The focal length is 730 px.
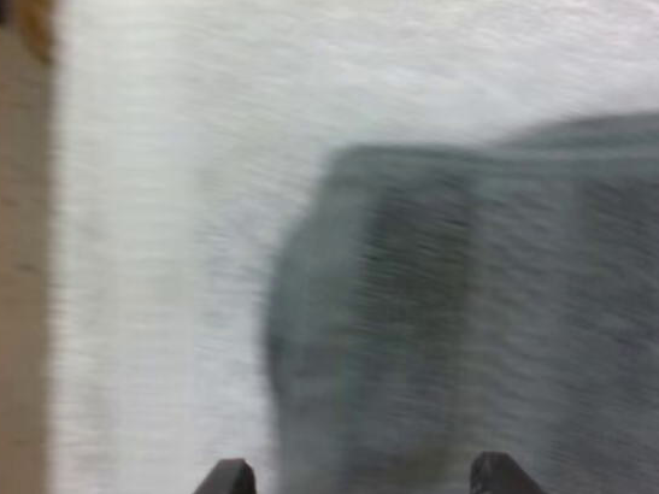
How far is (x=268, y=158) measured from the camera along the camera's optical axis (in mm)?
182

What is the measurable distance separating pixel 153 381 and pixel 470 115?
0.342 feet

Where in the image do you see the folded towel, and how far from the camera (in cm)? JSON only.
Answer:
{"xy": [466, 331], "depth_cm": 17.5}

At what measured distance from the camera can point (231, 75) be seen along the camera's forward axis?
182 mm

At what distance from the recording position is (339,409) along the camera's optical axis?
18.2 centimetres

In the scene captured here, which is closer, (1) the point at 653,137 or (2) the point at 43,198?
(1) the point at 653,137

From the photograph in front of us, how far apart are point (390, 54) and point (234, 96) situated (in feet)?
0.130

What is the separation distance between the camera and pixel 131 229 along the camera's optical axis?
0.625ft

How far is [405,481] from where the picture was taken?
7.08 inches

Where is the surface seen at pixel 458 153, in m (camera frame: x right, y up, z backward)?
(0.030, 0.022, -0.172)

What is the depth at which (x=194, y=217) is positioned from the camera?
187 mm

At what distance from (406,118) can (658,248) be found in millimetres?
64

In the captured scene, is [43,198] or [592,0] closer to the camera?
[592,0]

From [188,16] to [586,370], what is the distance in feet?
0.419

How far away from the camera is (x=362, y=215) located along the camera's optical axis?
17.8 cm

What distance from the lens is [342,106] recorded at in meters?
0.177

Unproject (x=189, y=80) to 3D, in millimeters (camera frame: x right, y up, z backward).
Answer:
(-35, 42, -185)
